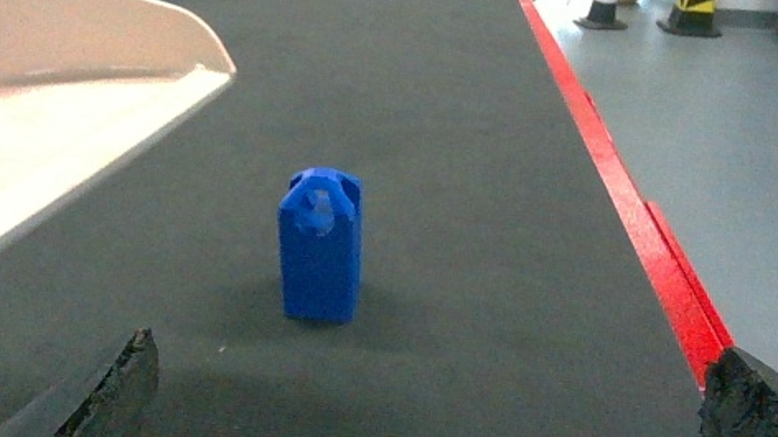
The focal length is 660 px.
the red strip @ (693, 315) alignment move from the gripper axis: Right: 205 millimeters; down: 225 millimeters.
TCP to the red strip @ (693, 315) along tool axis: 265 millimeters.
